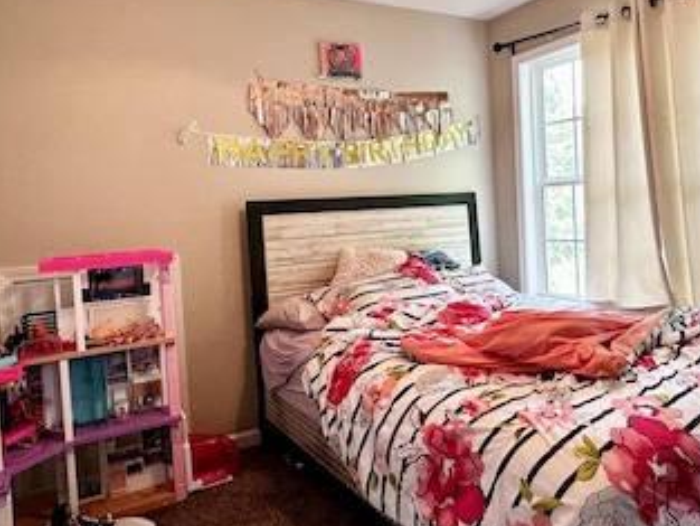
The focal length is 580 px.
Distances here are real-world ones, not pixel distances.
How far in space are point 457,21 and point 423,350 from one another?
8.44 ft

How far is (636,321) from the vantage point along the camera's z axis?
2.14 meters

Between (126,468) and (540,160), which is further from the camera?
(540,160)

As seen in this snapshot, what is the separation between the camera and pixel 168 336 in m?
2.78

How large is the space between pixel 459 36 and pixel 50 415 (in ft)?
10.4

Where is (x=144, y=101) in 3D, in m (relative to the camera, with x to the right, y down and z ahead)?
(-1.02, -0.84, 3.04)

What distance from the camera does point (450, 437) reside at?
1.65 m

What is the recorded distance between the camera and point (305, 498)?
2732 millimetres

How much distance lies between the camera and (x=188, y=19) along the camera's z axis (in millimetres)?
3092

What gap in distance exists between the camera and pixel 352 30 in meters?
3.48

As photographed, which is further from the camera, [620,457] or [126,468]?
[126,468]

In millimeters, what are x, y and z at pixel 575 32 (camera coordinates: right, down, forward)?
(1342, -1360, 3191)

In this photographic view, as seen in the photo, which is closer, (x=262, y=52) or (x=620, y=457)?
(x=620, y=457)

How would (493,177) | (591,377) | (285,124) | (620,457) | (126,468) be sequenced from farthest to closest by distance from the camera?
(493,177)
(285,124)
(126,468)
(591,377)
(620,457)

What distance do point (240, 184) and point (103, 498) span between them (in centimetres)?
162

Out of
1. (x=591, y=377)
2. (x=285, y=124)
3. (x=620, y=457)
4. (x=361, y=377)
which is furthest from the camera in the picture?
(x=285, y=124)

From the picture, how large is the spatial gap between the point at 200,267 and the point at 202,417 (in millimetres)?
796

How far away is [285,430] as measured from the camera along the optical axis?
10.2 ft

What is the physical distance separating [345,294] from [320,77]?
4.44 feet

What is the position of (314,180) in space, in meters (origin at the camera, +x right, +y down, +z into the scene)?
(-0.18, -0.50, 3.45)

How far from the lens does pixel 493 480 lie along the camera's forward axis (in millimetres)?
1478

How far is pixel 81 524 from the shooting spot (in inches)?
97.4

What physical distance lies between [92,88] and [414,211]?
189cm
